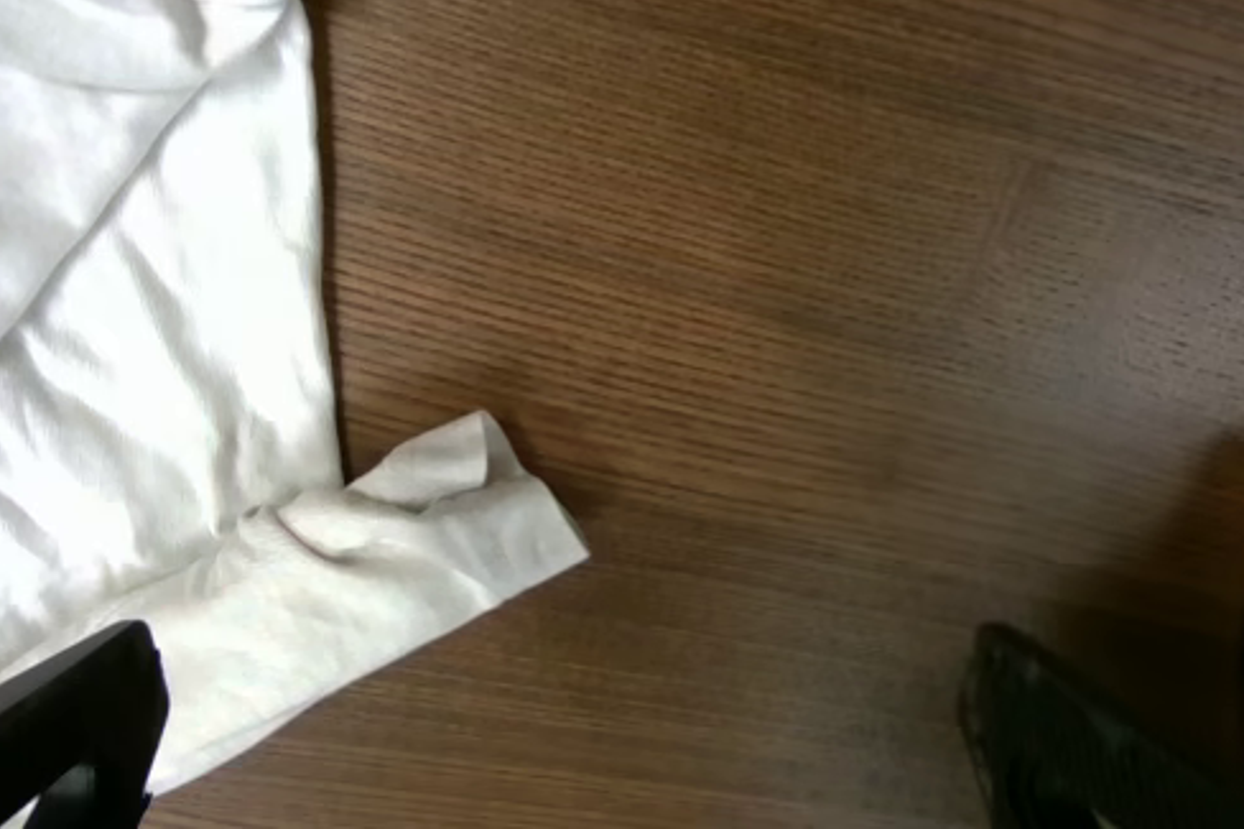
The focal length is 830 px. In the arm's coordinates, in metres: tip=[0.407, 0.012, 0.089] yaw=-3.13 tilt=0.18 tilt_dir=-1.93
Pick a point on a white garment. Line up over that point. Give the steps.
White garment: pixel (44, 422)
Going straight down, the gripper lands at: (538, 395)
Gap right in the image ≈ -0.106 m
Gap up in the image ≈ -0.002 m
Image right, in the arm's axes = (cos(yaw), sin(yaw)) = (cos(-3.13), sin(-3.13)) = (-1.000, -0.012)
Image up, in the arm's axes = (-sin(yaw), cos(yaw)) = (0.012, -1.000)
Move = gap right · image right + gap up · image up = -0.106 · (-1.000, -0.012) + (-0.002) · (0.012, -1.000) = (0.106, 0.003) m
New position = tip + move = (0.407, 0.012) + (0.106, 0.003) = (0.513, 0.015) m
Length of the move = √(0.106² + 0.003²) = 0.106 m
Already lined up (within 0.02 m)? 0.106 ≥ 0.02, so no
